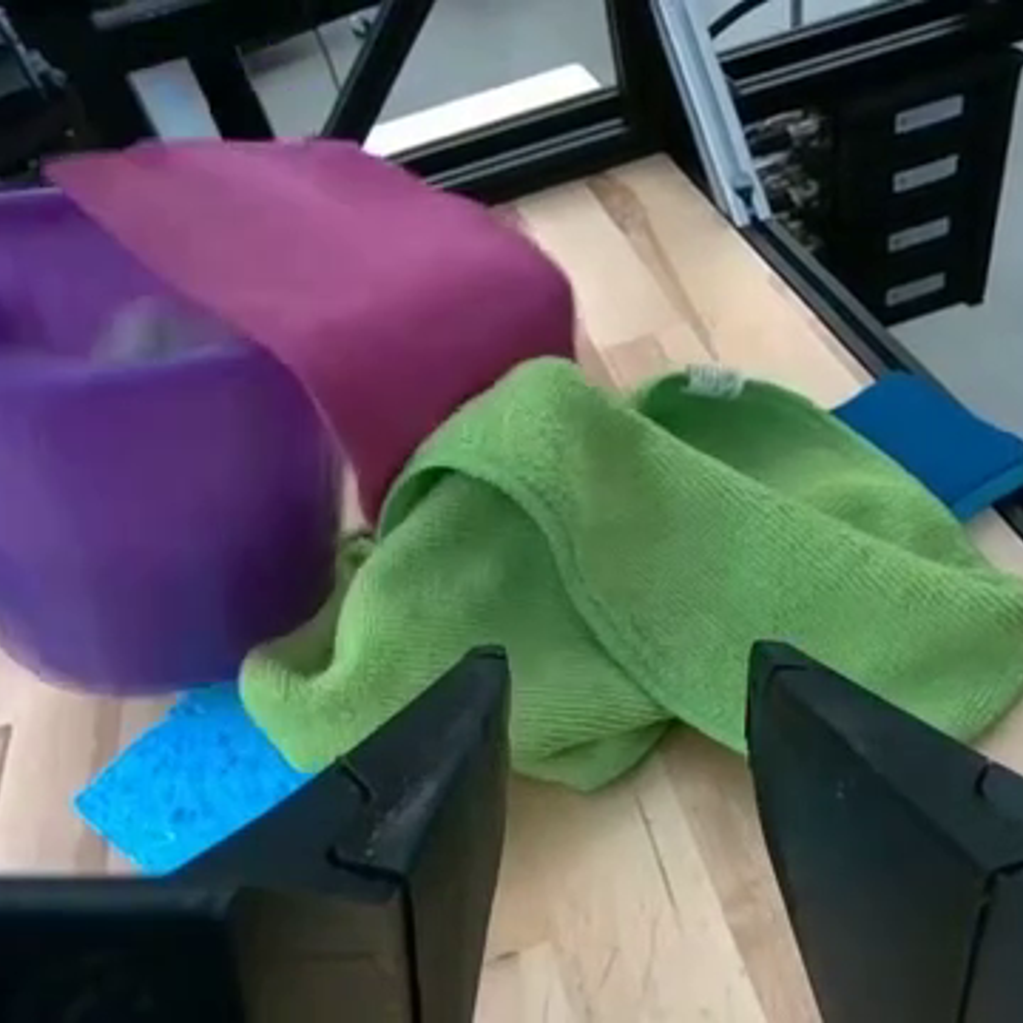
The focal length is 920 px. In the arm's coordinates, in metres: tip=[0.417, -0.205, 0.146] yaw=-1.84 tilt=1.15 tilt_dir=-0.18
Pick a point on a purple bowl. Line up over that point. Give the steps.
Purple bowl: at (86, 487)
Going straight down, the gripper lands: below the picture
Offset right in the picture ≈ -0.149 m
Offset up in the picture ≈ 0.118 m
Picture right, in the arm's axes = (cos(yaw), sin(yaw)) = (cos(-1.84), sin(-1.84)) = (-0.266, -0.964)
Picture up, in the arm's axes = (-sin(yaw), cos(yaw)) = (0.964, -0.266)
Move = offset right × picture right + offset up × picture up = -0.149 × (-0.266, -0.964) + 0.118 × (0.964, -0.266) = (0.153, 0.112) m
New position = tip + move = (0.417, -0.205) + (0.153, 0.112) = (0.570, -0.093) m
Distance to move = √(0.153² + 0.112²) = 0.190 m
Lined up before the move (within 0.02 m)? 0.190 ≥ 0.02, so no
